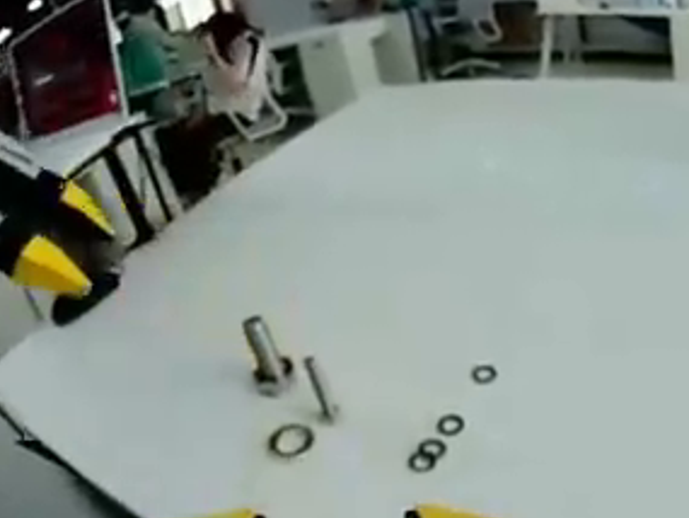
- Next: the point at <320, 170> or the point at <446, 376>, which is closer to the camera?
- the point at <446, 376>
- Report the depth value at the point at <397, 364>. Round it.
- 41 centimetres
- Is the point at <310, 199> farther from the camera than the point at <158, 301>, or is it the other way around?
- the point at <310, 199>
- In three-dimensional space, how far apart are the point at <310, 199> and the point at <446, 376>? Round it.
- 44 centimetres
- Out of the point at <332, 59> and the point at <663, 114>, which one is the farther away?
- the point at <332, 59>
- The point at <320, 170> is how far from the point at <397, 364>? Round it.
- 52 centimetres
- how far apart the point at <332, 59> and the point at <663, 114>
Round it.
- 306 centimetres
